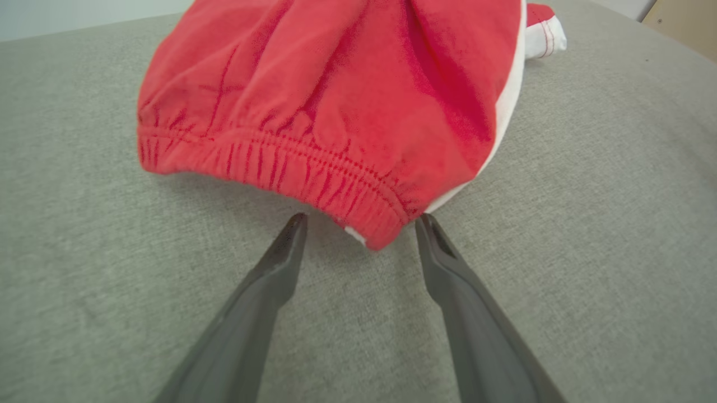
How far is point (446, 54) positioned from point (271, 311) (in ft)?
0.399

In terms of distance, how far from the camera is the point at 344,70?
0.095 meters

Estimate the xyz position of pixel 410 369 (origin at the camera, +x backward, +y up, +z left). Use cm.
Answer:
(-9.0, -5.7, -1.8)

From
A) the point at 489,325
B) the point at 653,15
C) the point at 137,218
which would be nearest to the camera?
the point at 489,325

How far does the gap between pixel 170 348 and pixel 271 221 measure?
51 mm

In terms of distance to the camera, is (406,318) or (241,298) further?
(406,318)

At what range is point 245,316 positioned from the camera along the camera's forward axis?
65 millimetres

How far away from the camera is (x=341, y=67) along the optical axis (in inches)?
3.73

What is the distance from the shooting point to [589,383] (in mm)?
95

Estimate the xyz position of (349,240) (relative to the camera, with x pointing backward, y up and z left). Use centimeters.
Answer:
(-10.9, -1.8, 0.3)

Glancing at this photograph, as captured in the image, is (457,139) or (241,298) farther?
(457,139)

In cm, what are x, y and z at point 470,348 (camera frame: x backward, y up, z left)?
(-6.0, -3.4, -2.5)

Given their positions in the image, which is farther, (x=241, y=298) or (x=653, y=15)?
(x=653, y=15)

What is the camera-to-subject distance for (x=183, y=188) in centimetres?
11.4

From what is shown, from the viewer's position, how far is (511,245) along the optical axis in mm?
118

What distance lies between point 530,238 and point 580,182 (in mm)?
54

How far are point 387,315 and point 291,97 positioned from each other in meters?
0.079

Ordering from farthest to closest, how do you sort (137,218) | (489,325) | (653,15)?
(653,15) → (137,218) → (489,325)

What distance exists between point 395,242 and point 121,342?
0.318 ft

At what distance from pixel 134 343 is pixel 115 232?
0.043 metres

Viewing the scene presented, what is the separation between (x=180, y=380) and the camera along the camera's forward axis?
0.051 metres

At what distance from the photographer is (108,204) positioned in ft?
0.351

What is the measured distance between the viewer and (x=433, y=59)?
12.2 cm
